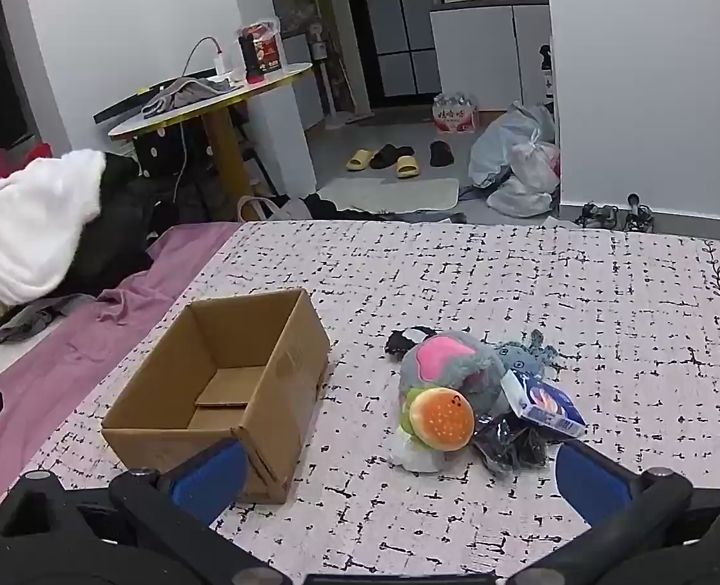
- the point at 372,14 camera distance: 303.8 centimeters.
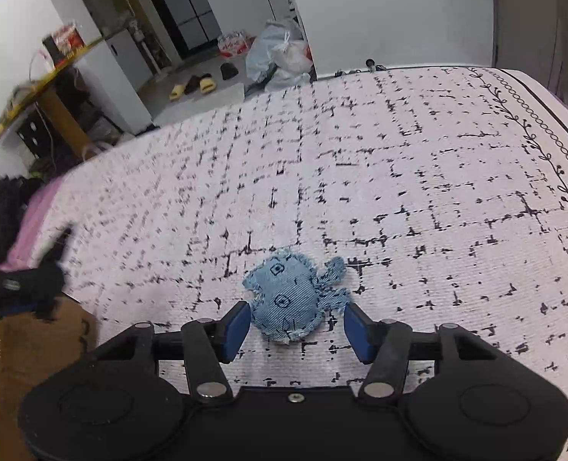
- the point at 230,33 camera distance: 191.4 centimeters.
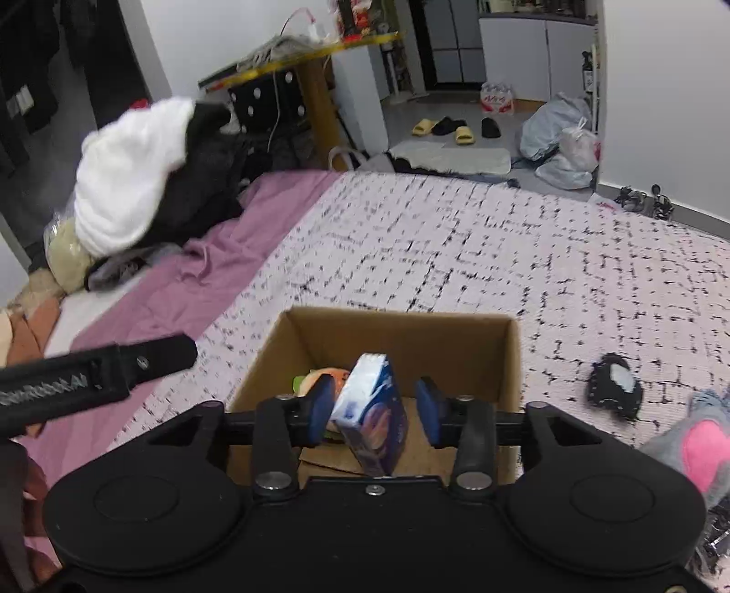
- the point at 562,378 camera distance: 24.8 centimeters.
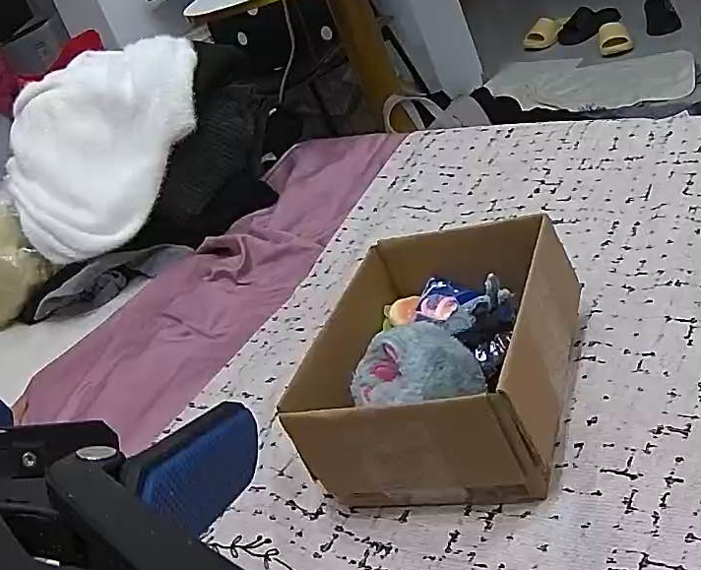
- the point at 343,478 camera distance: 47.9 centimeters.
